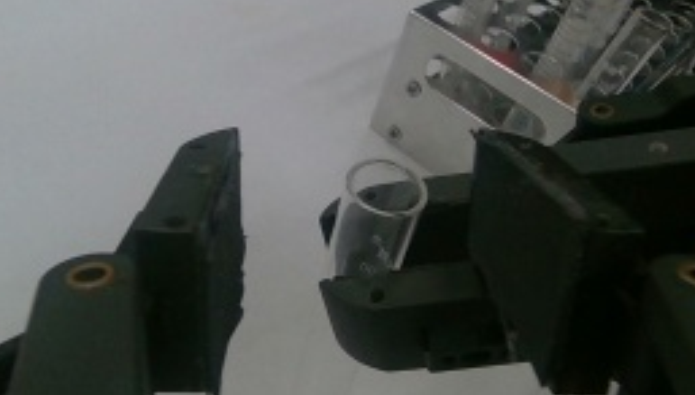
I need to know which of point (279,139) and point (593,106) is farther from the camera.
point (279,139)

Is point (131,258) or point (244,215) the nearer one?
point (131,258)

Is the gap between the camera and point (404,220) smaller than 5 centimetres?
nope

